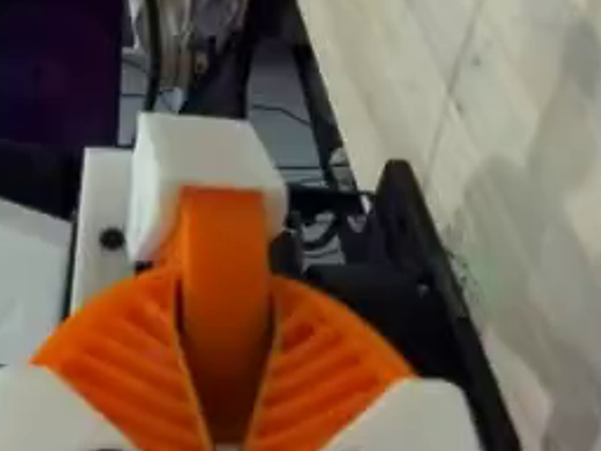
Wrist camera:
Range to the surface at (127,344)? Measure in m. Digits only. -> 0.167
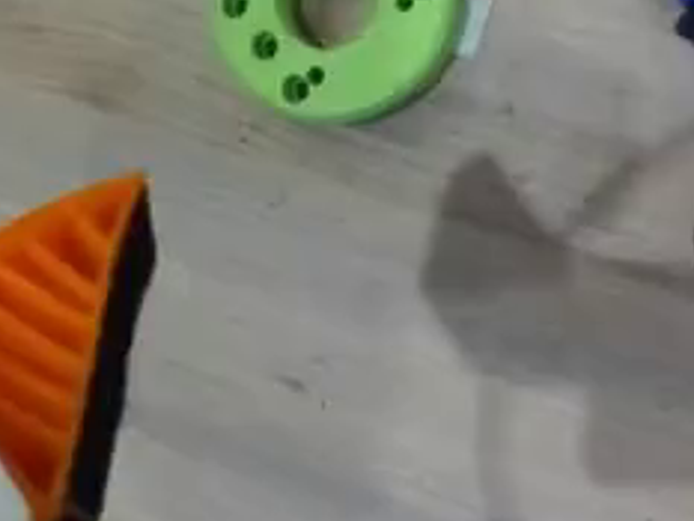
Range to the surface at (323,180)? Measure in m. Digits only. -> 0.397
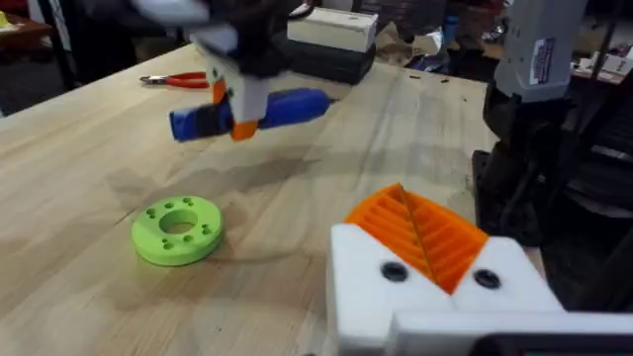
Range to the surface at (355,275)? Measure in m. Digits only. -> 0.110
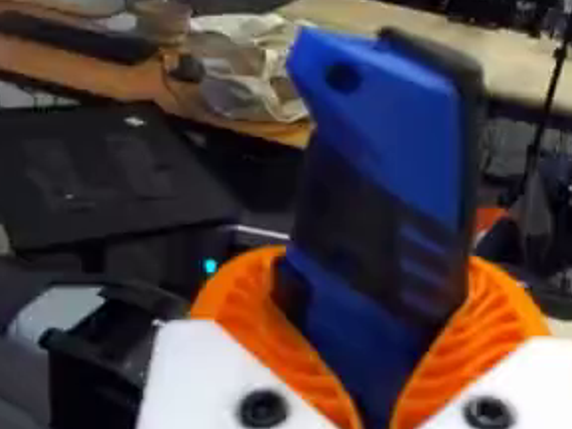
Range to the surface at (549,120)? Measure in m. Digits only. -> 1.853
